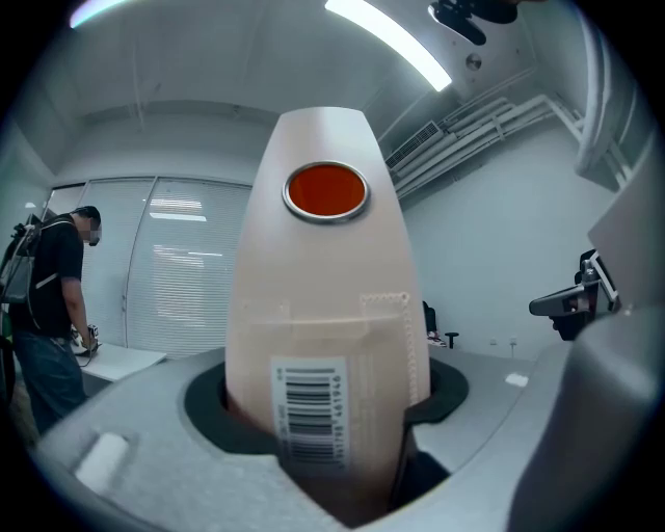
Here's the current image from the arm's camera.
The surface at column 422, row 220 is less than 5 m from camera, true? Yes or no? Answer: Yes
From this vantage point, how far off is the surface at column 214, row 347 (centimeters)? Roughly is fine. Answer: Its depth is about 99 cm.
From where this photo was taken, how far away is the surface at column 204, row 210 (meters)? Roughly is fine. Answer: Estimated at 1.18 m.
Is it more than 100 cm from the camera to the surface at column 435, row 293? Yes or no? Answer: Yes
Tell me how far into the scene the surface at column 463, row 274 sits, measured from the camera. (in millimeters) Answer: The camera is 1790 mm from the surface at column 463, row 274.
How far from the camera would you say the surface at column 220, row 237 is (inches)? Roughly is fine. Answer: 48 in from the camera.
